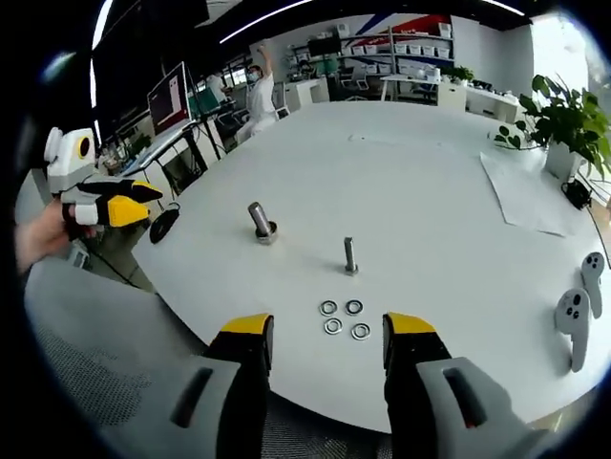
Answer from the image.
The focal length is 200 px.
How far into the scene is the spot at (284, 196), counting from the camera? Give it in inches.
approximately 15.4 inches
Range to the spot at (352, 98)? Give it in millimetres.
approximately 4086 millimetres
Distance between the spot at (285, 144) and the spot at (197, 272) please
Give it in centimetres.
approximately 47.3 centimetres
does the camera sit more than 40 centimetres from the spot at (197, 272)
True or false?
false
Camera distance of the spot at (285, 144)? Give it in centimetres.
approximately 60.4 centimetres
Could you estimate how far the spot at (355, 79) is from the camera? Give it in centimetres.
approximately 404.7 centimetres
